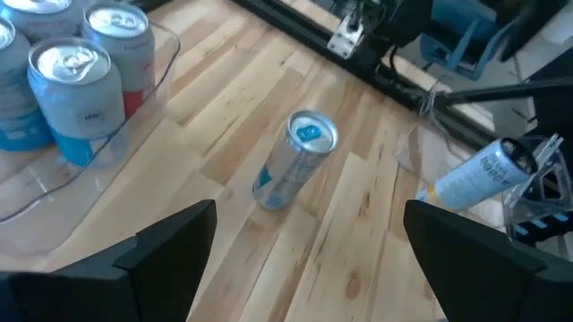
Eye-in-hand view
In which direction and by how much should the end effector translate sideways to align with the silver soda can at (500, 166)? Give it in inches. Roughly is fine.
Right: 10 in.

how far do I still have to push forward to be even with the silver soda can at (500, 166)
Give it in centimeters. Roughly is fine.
Around 23 cm.

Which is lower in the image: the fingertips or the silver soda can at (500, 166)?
The fingertips.

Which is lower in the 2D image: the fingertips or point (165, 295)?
Point (165, 295).

